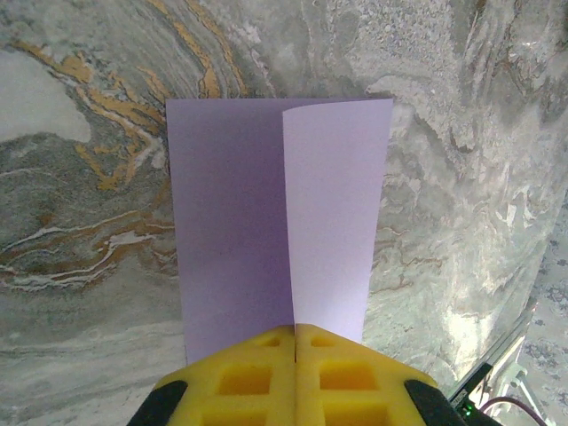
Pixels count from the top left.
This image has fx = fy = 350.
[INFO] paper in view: YES
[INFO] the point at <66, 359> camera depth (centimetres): 8.9
